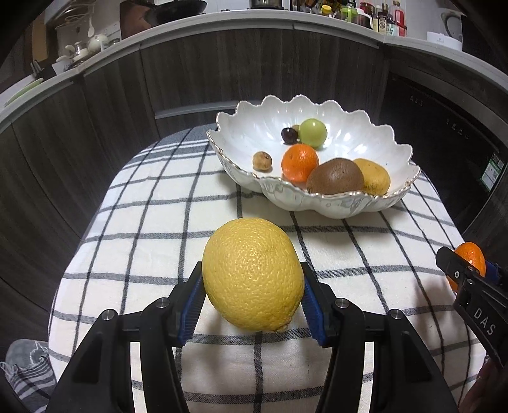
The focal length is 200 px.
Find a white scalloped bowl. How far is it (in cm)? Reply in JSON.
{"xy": [246, 132], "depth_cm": 29.1}
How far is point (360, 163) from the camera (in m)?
0.211
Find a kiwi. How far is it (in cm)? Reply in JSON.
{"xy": [339, 175], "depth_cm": 17.8}
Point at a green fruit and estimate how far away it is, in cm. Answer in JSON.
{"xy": [313, 132], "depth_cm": 27.4}
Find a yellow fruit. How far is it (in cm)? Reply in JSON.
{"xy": [253, 274], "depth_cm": 8.1}
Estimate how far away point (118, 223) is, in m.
0.213
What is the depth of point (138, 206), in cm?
23.1
